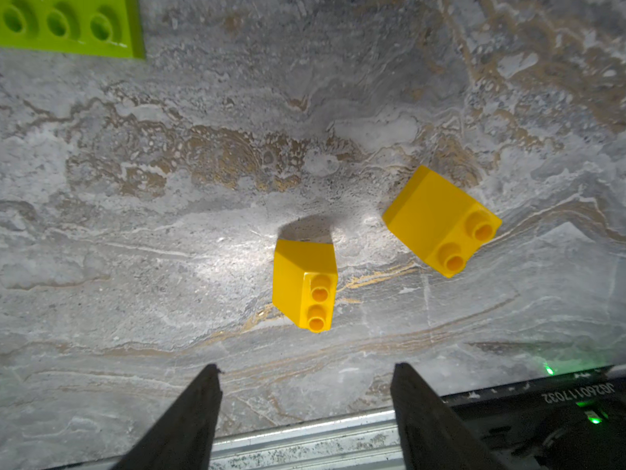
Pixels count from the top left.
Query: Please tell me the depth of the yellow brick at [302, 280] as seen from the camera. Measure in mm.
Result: Roughly 125mm.
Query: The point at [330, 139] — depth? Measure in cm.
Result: It's about 12.7cm away.
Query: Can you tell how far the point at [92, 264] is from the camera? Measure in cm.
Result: I'd say 15.2cm.
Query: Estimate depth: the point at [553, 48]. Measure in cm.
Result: 11.3cm.
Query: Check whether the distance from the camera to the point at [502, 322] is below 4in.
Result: No.
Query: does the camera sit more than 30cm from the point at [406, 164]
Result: No.
